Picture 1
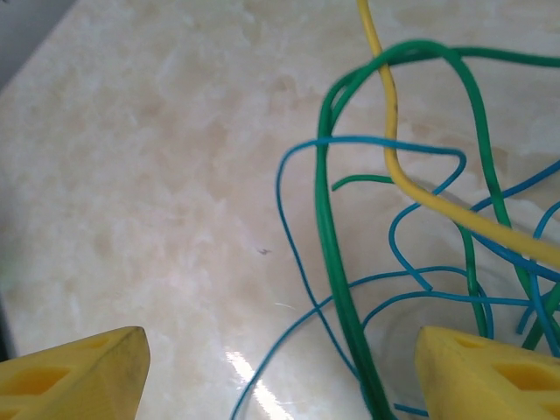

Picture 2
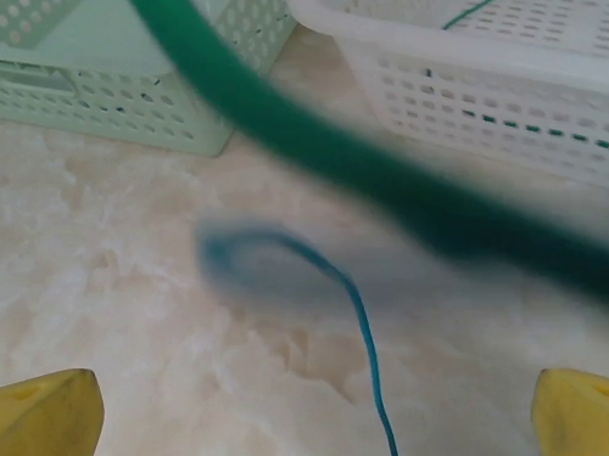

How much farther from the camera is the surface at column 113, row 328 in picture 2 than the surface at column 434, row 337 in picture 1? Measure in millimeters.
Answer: 177
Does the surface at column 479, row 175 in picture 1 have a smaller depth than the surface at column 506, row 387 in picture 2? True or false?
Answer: True.
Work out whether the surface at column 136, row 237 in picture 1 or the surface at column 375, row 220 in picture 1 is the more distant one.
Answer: surface at column 136, row 237 in picture 1
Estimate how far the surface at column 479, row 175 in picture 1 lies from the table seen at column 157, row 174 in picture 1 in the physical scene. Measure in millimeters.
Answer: 198
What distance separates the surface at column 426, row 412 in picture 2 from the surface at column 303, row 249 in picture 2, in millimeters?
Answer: 104
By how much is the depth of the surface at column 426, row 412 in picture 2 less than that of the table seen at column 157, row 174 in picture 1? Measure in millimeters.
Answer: 34
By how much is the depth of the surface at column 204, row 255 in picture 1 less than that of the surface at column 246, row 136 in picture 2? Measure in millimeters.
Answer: 122
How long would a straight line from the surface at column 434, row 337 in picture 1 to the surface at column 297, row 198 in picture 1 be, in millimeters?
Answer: 115
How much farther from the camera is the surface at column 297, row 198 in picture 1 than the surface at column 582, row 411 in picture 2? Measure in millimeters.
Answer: 110
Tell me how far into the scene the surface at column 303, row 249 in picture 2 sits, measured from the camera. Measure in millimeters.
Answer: 267
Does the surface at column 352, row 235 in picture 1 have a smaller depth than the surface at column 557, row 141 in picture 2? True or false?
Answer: True.
